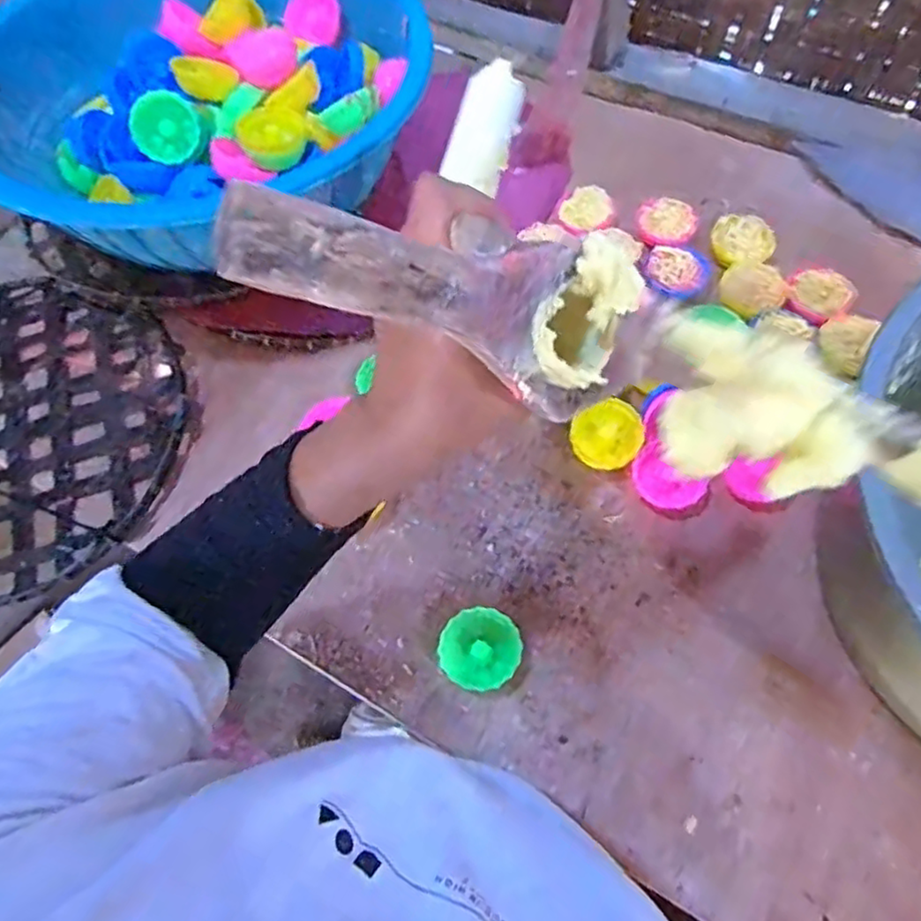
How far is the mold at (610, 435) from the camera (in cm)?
58.7
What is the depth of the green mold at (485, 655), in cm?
51.4
